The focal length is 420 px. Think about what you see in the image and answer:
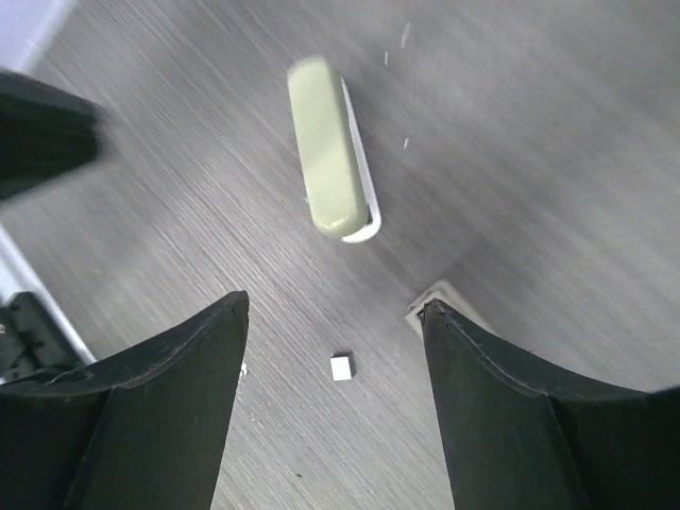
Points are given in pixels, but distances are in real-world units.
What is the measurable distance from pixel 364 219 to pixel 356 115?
84 millimetres

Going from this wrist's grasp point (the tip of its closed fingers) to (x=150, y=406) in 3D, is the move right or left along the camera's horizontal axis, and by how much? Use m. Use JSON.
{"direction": "left", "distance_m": 0.032}

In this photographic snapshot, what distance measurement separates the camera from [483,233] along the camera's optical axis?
0.799 ft

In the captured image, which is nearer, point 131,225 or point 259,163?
point 259,163

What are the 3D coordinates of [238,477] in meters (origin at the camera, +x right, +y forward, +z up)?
(-0.074, 0.295, -0.159)

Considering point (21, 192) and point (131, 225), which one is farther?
point (131, 225)

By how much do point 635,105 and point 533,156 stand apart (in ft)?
0.183

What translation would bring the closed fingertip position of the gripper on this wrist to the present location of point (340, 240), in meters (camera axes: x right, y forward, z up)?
(0.002, 0.121, 0.027)

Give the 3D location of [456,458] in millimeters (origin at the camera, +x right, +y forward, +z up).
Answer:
(30, 107, -53)

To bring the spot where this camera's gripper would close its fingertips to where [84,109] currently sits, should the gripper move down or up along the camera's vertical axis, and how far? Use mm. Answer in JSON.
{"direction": "up", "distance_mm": 48}

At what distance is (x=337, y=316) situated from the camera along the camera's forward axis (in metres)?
0.271

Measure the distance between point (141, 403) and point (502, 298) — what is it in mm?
212

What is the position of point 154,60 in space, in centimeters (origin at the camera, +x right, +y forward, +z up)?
(-14.2, 31.3, 14.7)

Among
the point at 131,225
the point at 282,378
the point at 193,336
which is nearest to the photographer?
the point at 193,336

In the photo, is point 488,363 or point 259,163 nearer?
point 488,363

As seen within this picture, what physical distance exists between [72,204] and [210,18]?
0.609ft

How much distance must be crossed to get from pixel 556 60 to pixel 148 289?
12.30 inches

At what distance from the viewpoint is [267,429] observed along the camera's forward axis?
0.942 ft

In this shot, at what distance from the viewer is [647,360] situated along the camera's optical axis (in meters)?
0.219

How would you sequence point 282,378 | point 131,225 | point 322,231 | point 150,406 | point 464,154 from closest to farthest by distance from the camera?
point 150,406, point 322,231, point 464,154, point 282,378, point 131,225

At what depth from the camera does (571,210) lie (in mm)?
230

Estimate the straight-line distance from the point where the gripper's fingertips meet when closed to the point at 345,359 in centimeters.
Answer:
12.3

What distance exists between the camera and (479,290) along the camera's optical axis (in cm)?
24.4

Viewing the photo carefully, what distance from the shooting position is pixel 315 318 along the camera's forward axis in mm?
276

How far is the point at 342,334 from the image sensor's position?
0.886 ft

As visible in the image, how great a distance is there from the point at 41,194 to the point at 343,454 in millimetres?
323

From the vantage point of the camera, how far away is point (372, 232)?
0.258 meters
